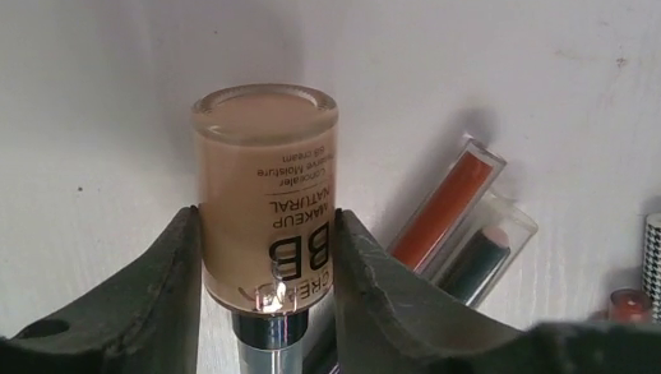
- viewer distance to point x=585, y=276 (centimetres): 20.3
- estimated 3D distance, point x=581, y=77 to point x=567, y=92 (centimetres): 0.6
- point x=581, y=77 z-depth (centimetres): 16.7
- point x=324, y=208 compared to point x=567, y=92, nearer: point x=324, y=208
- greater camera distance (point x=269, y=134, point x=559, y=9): point x=559, y=9
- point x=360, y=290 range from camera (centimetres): 9.3
